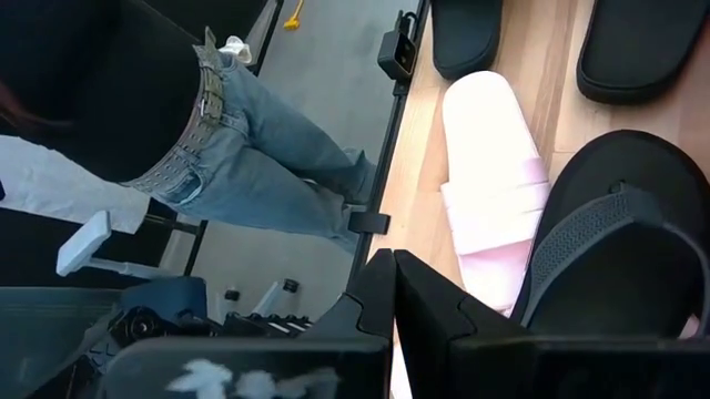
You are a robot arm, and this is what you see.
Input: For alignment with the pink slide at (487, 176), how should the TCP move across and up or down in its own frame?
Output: 0.112 meters to the right and 0.040 meters down
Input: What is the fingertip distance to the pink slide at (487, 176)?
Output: 0.256 meters
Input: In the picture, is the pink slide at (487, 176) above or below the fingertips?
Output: above
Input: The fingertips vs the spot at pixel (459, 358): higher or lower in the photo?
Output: higher
